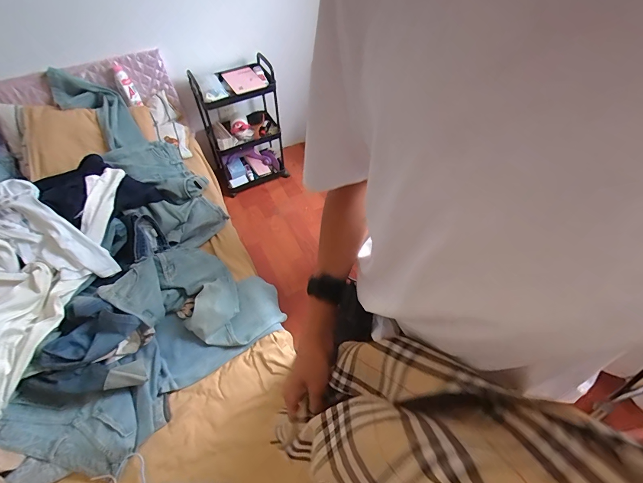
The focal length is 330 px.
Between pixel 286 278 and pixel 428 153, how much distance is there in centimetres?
136.8

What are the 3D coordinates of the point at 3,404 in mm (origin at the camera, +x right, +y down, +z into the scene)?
(-763, 391, 781)

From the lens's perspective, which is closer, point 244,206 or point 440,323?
point 440,323

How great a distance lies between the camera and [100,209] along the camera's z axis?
1.024 m

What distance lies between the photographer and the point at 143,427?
0.832 metres

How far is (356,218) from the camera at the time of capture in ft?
1.512

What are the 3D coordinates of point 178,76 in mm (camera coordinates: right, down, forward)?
(-672, -775, 1526)

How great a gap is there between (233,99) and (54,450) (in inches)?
54.47

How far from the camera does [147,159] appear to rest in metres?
1.307

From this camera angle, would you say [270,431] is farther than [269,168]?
No

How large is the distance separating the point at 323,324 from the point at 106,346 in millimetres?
747

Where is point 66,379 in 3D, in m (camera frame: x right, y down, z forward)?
(-0.656, 0.355, 0.838)

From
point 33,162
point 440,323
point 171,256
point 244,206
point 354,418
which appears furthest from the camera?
point 244,206

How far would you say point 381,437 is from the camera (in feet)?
0.939

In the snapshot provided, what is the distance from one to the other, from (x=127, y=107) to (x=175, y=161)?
0.313 m

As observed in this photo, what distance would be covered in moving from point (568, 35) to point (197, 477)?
3.342 ft

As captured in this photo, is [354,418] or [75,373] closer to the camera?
[354,418]

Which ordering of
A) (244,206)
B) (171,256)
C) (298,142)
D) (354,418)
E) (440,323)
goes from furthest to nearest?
1. (298,142)
2. (244,206)
3. (171,256)
4. (354,418)
5. (440,323)

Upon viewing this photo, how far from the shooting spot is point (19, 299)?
2.854ft

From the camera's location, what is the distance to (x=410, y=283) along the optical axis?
29.0 centimetres

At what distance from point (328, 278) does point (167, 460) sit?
713mm

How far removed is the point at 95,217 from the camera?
3.319 ft

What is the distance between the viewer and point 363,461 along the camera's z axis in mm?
290
